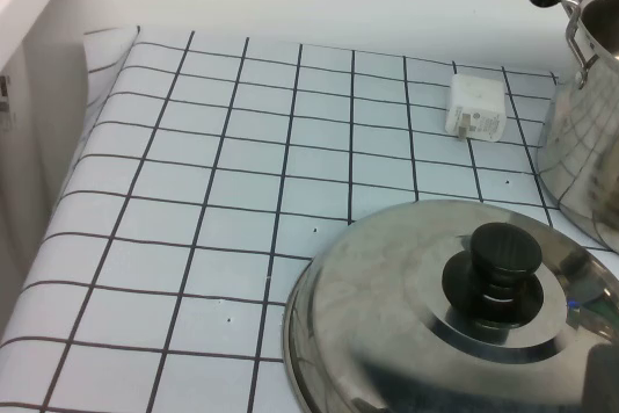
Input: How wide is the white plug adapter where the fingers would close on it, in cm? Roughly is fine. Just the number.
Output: 5
